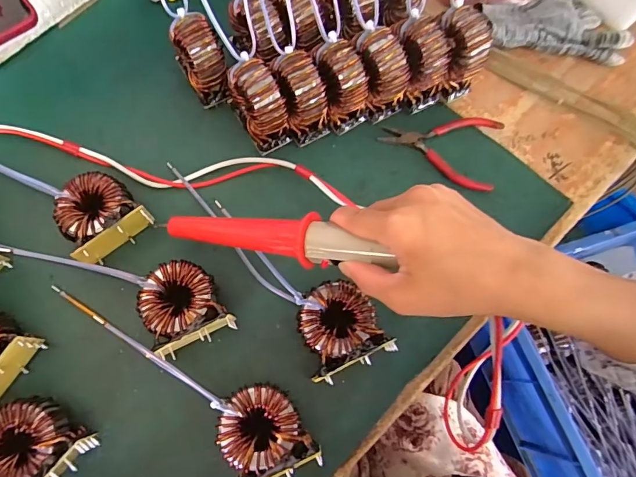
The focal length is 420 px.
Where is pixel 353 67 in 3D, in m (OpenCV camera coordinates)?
(0.031, -0.159, 0.397)

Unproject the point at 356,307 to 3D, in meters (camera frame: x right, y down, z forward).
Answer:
(0.031, 0.060, 0.367)

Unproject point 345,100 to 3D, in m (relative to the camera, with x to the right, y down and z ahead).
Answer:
(0.025, -0.132, 0.409)

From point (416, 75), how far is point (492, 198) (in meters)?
0.148

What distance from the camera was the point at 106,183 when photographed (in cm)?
38.1

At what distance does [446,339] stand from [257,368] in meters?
0.176

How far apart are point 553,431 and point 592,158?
44.4 centimetres

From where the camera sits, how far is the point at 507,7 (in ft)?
1.639

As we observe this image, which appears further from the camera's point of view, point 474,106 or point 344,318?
point 474,106

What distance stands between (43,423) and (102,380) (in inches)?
2.17

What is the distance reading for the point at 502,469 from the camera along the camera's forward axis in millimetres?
505

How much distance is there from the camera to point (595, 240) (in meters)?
0.728

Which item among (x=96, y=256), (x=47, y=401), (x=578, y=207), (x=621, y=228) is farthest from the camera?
(x=621, y=228)

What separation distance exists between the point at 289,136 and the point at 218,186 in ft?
0.296

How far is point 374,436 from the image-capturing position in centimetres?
37.1

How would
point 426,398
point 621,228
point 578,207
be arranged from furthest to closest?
point 621,228
point 426,398
point 578,207

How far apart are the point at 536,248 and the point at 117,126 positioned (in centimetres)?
41.2

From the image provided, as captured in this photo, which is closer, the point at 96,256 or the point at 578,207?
the point at 96,256

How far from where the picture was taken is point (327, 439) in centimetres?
36.6

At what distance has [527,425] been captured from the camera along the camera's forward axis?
0.791 meters

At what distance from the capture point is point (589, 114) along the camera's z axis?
0.475 m

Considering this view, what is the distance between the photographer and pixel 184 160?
16.86 inches
